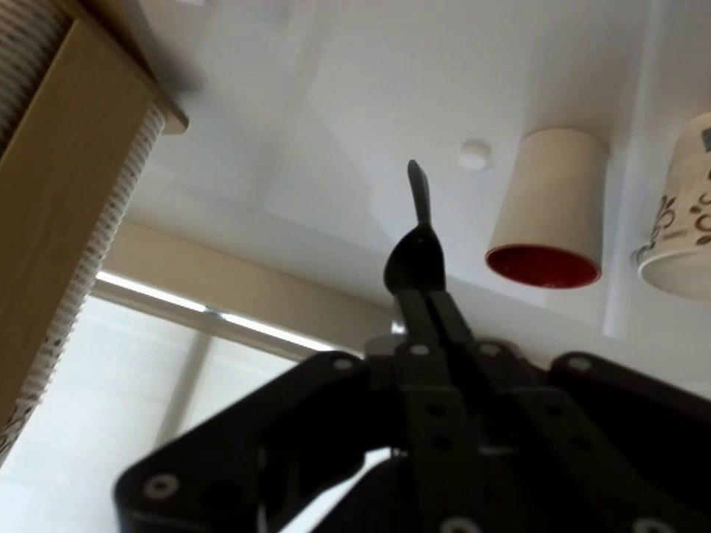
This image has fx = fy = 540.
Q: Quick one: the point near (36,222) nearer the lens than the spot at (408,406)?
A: No.
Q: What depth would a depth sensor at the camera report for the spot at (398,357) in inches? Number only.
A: 5.0
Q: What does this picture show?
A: It shows a dark gripper with a dark spoon at its tip, and two cups on a glossy white surface.
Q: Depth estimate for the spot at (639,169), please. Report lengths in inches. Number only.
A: 18.4
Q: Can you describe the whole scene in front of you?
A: Your dark gripper reaches in from the bottom, with a dark spoon at its tip, in front of a glossy white surface. On the right are a plain pale cup with a red inside and a white cup with a dark swirling pattern. A pale wooden object with ridged white material beside it is on the left, above a bright area at the lower left.
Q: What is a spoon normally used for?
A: Eating or stirring food and drinks
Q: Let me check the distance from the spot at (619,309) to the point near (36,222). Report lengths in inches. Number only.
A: 27.9
